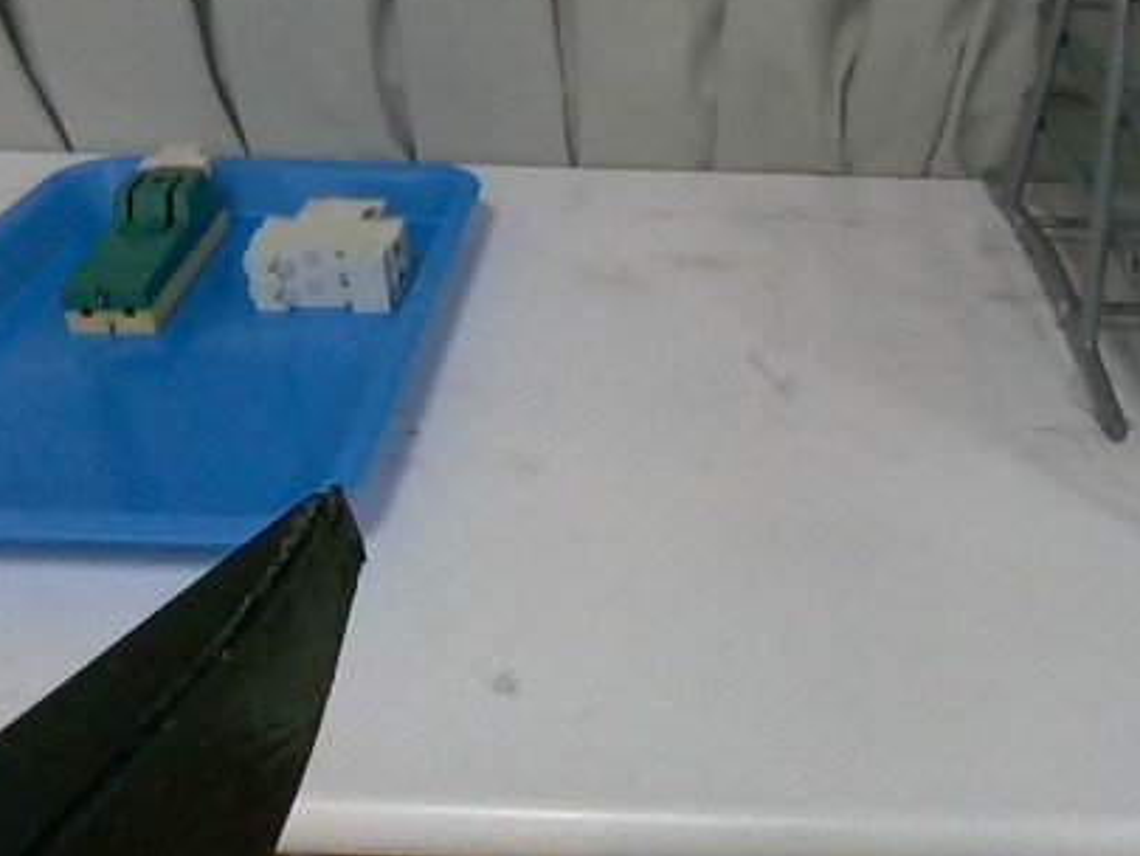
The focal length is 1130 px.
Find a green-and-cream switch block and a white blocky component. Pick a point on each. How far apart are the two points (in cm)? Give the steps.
Green-and-cream switch block: at (147, 249), depth ~ 60.8 cm
White blocky component: at (325, 260), depth ~ 59.7 cm
Gap in the image plane ~ 10.1 cm
Depth gap = 60.8 - 59.7 = 1.1 cm
Distance = sqrt(gap in the image plane**2 + depth gap**2) = sqrt(10.1**2 + 1.1**2) = 10.2 cm
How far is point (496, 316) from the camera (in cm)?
61.3
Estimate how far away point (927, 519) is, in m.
0.489
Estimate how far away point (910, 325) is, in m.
0.622
